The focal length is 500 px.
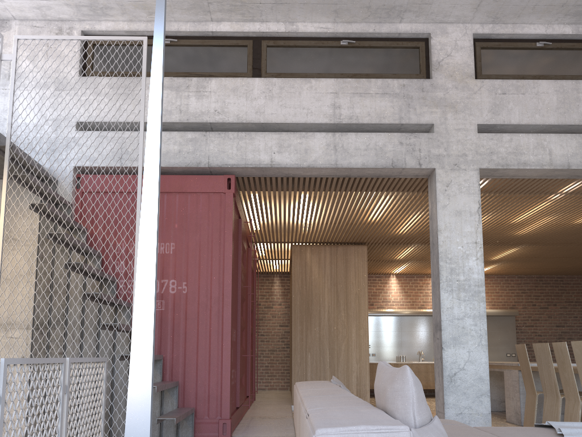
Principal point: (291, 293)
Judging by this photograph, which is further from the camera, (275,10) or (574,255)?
(574,255)

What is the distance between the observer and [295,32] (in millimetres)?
6172

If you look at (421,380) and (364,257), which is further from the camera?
(421,380)

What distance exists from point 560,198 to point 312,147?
3790mm

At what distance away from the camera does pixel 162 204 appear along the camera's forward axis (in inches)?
236

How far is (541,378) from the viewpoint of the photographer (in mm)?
6350

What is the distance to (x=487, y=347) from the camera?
5.71 m

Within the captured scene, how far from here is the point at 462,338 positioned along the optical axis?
18.8ft

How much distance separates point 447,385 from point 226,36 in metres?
5.01

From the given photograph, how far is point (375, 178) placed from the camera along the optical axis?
632cm

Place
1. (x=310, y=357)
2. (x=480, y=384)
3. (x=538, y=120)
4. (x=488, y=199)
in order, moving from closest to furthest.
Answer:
(x=480, y=384), (x=538, y=120), (x=488, y=199), (x=310, y=357)

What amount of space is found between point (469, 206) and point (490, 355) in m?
8.32

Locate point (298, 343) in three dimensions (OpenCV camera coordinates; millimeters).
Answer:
(137, 954, 9577)

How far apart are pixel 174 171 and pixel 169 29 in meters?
1.76

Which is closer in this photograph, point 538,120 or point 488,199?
point 538,120

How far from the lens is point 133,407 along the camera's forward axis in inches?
72.6

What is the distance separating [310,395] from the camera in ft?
9.63

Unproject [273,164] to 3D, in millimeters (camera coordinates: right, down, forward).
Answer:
(-207, -1545, 5951)

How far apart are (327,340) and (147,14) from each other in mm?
6073

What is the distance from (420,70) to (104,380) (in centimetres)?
516

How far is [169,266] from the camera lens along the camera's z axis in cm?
590

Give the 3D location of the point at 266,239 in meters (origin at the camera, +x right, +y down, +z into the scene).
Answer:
(-0.48, -1.05, 9.61)

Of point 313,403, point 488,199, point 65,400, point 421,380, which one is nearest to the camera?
point 313,403
